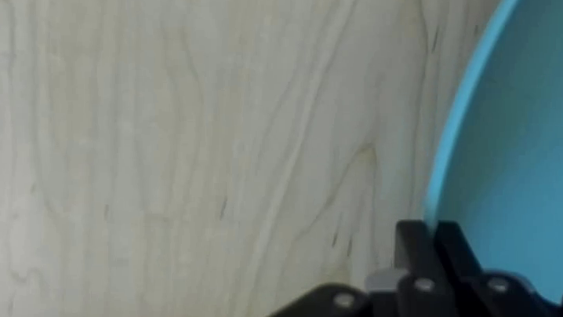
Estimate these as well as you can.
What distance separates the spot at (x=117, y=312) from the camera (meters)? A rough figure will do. 0.22 m
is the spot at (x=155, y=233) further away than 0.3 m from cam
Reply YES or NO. NO
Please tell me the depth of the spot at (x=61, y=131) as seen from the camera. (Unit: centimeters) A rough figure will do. 20 cm
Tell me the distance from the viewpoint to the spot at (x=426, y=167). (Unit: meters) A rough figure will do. 0.24 m
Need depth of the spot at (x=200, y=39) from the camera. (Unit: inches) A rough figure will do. 8 in
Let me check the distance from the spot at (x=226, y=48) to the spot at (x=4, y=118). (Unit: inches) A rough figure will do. 3 in
